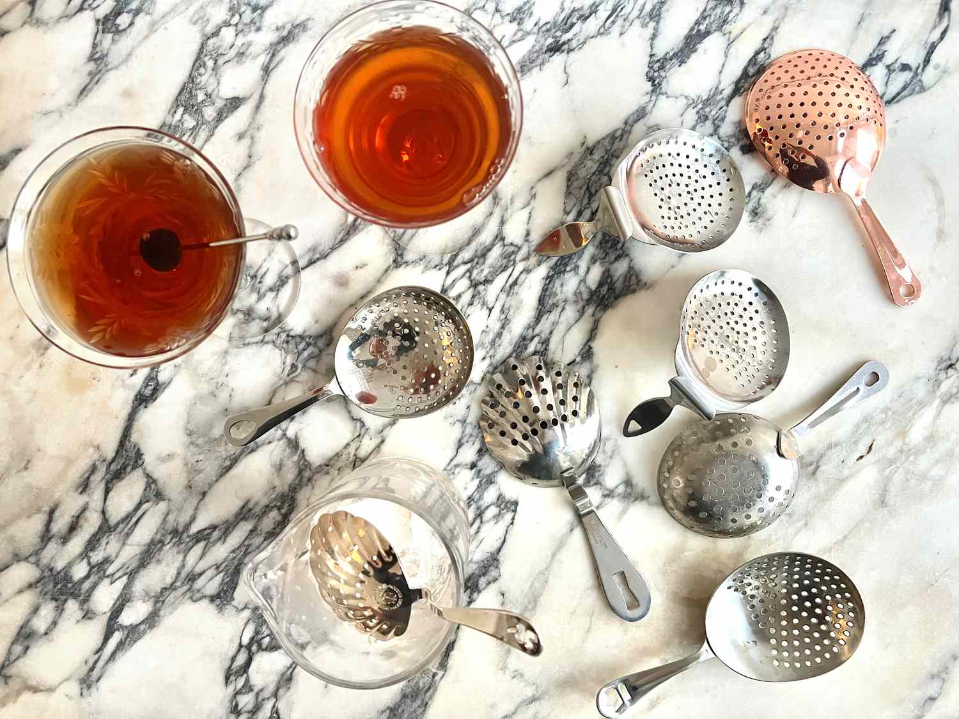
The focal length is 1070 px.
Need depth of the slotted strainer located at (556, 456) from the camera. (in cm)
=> 58.8 cm
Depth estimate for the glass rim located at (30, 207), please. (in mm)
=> 492 mm
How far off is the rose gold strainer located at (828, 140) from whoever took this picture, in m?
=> 0.590 m
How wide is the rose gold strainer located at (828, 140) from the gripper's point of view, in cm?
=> 6.9 cm
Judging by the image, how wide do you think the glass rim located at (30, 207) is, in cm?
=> 11.1 cm
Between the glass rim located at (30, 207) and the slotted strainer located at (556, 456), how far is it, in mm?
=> 294 mm
